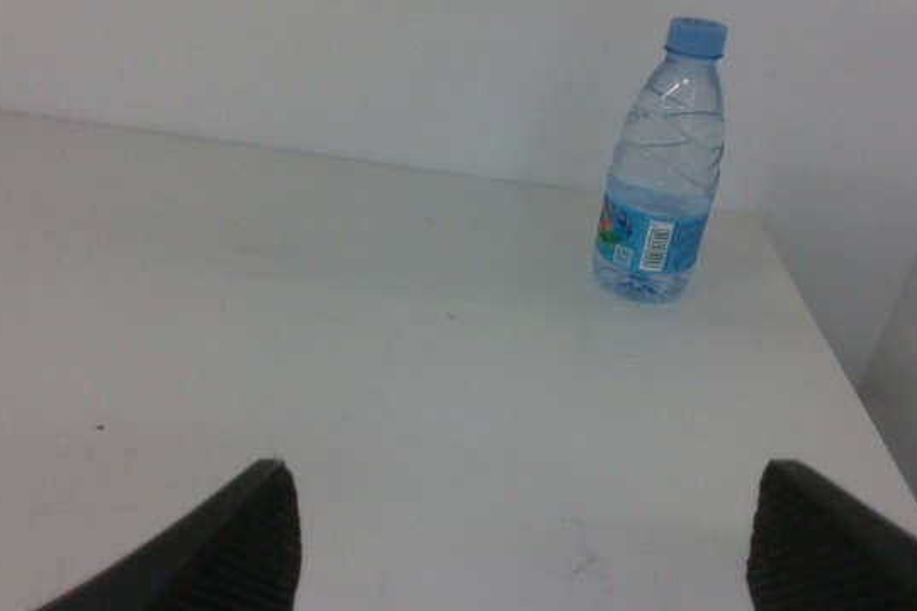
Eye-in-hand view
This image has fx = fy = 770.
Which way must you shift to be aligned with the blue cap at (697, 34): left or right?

From what I can see, right.

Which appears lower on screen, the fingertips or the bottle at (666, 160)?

The fingertips are lower in the shot.

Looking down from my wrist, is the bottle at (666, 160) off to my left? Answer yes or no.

no

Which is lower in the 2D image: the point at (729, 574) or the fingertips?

In the 2D image, the point at (729, 574) appears lower than the fingertips.

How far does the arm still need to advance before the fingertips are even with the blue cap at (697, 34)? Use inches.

It's 13.6 inches.

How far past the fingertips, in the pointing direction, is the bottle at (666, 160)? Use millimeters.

Approx. 346 millimeters.

